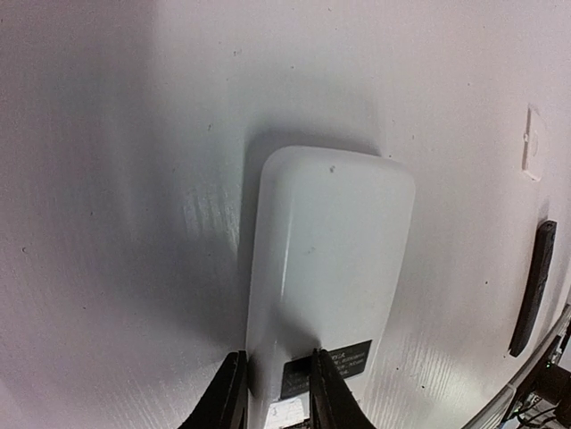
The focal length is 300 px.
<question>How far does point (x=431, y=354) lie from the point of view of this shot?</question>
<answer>I'd estimate 15.8 centimeters.</answer>
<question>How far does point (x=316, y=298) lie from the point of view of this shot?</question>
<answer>I'd estimate 8.6 centimeters.</answer>
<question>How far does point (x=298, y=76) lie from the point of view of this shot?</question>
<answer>I'd estimate 8.9 centimeters.</answer>
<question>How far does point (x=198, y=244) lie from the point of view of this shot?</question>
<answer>I'd estimate 8.8 centimeters.</answer>
